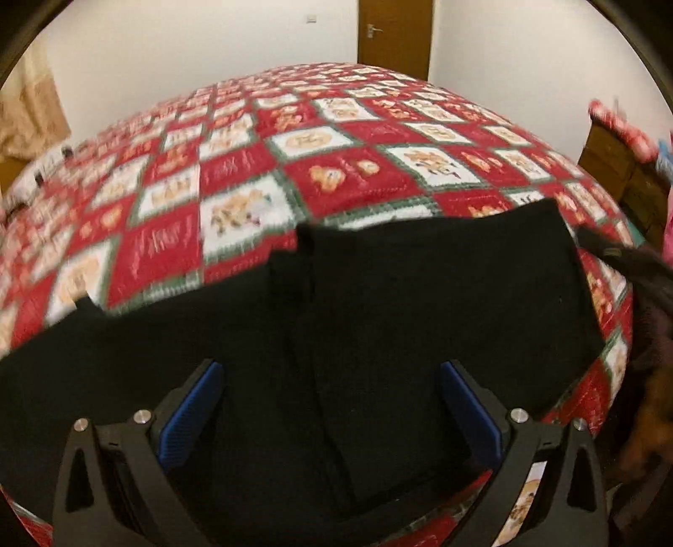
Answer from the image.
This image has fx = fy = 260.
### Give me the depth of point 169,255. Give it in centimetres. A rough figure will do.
18 centimetres.

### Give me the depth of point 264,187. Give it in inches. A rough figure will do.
9 inches.

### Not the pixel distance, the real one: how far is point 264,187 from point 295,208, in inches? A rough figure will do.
2 inches.

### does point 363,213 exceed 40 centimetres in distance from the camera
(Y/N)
N.

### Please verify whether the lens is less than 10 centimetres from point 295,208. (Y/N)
N.

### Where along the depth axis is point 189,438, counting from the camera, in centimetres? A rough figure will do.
7 centimetres.

